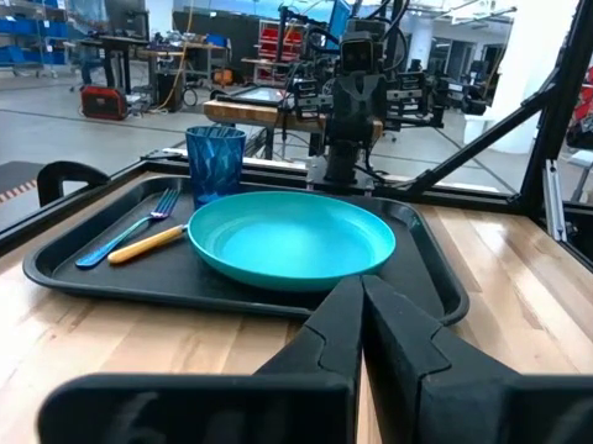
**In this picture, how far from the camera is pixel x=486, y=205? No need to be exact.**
72 centimeters

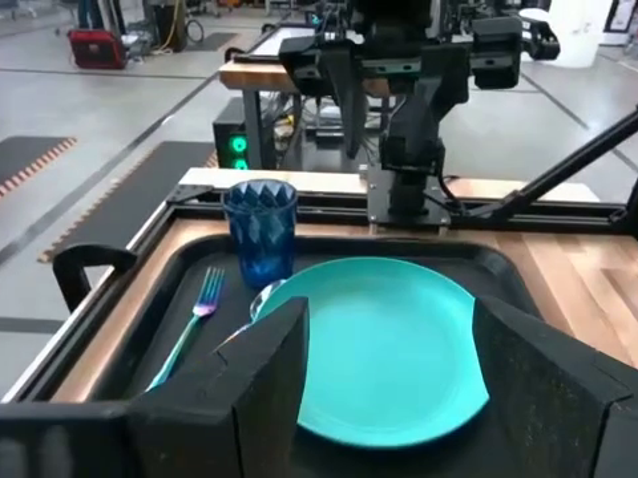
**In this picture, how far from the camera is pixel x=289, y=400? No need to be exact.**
8 centimeters

